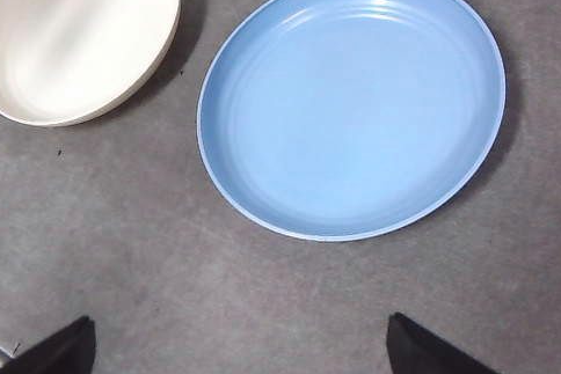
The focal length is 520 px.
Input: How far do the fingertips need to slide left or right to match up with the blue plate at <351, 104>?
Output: Just about 7.7 cm to the right.
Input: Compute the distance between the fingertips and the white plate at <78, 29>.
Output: My estimate: 41.7 cm.
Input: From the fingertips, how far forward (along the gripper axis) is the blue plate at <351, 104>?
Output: Roughly 26.1 cm ahead of the tips.
